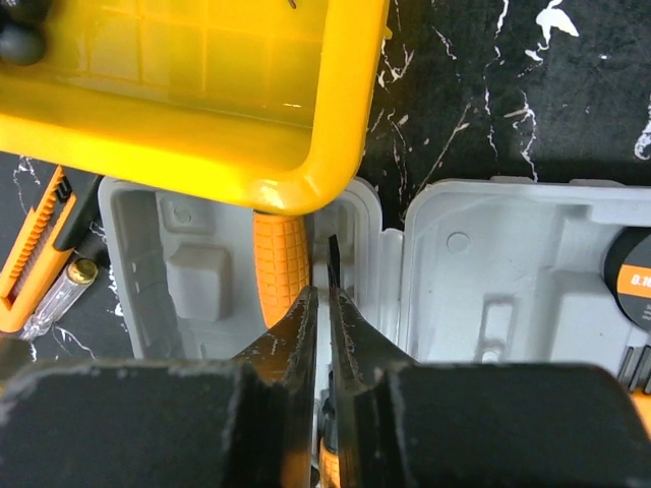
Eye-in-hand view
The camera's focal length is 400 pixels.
Prompt: Which way should the yellow tray at (190, 97) slide to reach the nearer side edge of the photo, left or right?
1. left 2. right
Response: 1

Prompt: If you cut the picture in two and binned the half with the part of the yellow tray at (190, 97), which half, right or left, did you bin?
1. left 2. right
Response: 1

